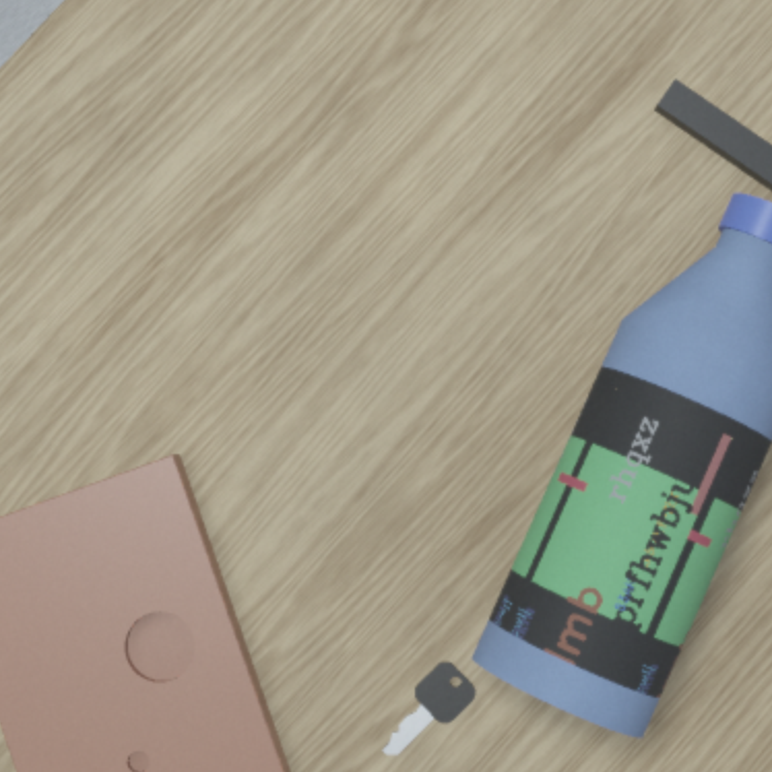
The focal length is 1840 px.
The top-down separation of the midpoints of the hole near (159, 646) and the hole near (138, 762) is 0.04 m.
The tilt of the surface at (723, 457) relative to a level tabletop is 30 degrees.
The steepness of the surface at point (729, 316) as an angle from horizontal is 28 degrees.
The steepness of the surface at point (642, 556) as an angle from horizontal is 8 degrees.
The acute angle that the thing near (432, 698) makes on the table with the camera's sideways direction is 44 degrees.
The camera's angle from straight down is 3 degrees.
